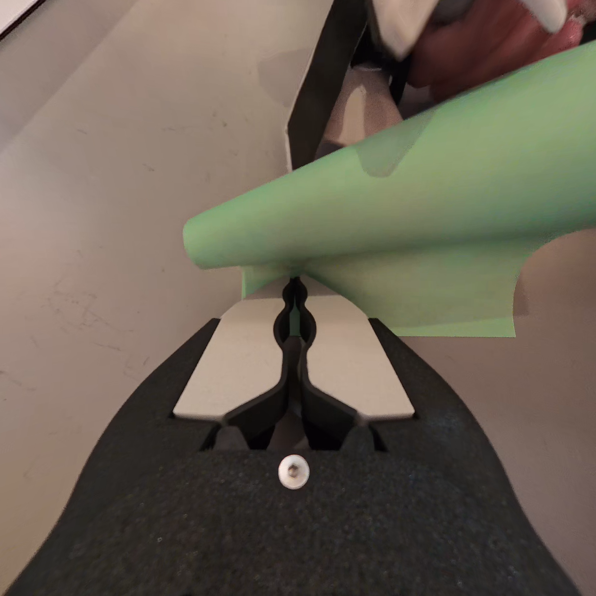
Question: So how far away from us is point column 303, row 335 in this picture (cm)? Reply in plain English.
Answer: Somewhere near 10.6 centimetres.

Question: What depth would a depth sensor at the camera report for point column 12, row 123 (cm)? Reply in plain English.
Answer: I'd say 16.8 centimetres.

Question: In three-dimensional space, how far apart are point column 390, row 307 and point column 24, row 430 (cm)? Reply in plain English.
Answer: 20.9 centimetres

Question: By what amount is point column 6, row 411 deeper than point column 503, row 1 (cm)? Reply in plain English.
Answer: Around 4.1 centimetres deeper.

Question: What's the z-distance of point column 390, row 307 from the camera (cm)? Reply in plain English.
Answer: Maybe 14.3 centimetres.

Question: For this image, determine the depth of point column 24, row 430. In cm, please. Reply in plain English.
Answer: 13.3 centimetres from the camera.

